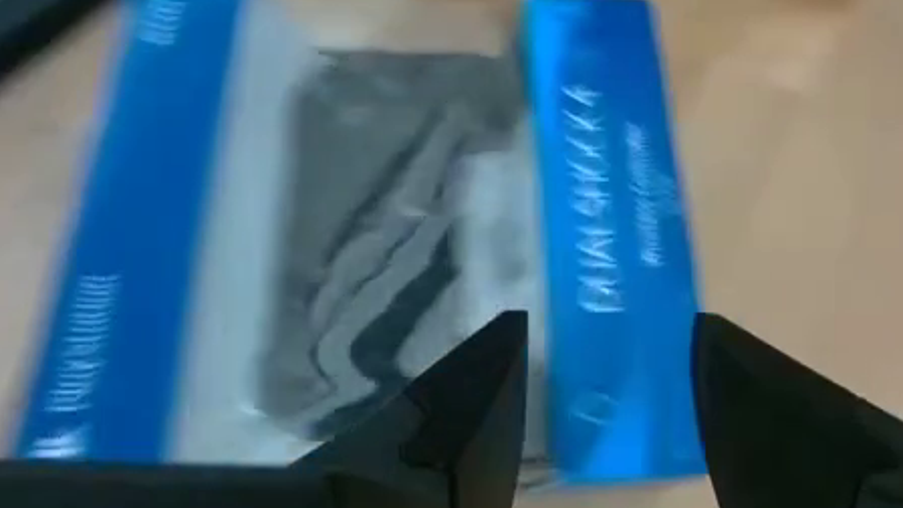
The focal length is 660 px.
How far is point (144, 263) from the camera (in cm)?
18.4
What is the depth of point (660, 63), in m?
0.237
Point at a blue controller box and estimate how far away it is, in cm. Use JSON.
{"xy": [379, 174], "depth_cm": 22.1}
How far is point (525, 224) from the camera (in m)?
0.222
